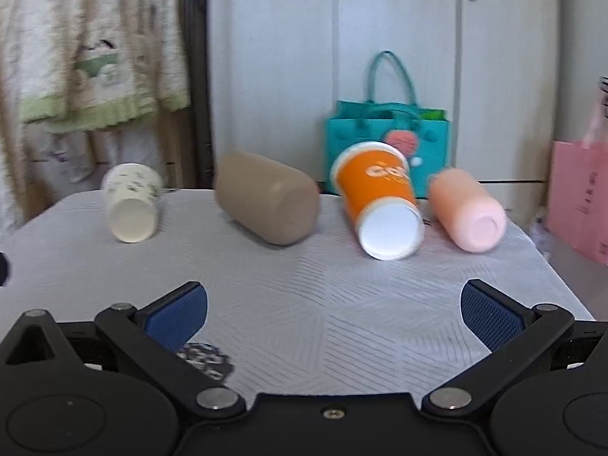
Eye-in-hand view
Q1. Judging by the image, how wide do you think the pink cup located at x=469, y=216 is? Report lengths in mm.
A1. 56 millimetres

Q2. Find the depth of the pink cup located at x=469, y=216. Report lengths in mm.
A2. 352 millimetres

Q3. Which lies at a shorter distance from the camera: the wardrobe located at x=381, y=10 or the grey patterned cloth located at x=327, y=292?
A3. The grey patterned cloth

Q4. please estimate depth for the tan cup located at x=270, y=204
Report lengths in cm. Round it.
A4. 35 centimetres

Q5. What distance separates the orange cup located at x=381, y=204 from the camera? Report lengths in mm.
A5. 341 millimetres

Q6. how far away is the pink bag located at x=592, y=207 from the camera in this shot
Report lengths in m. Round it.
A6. 0.79 metres

